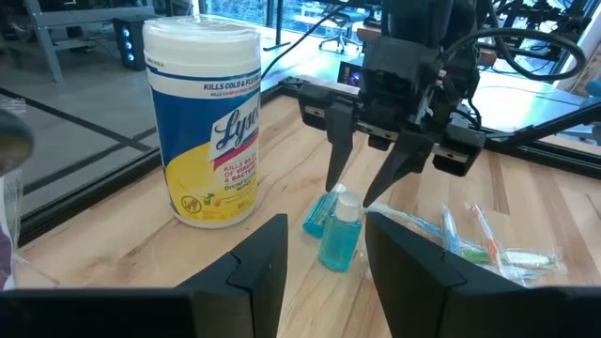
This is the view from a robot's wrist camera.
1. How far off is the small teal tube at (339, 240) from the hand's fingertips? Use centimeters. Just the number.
20.4
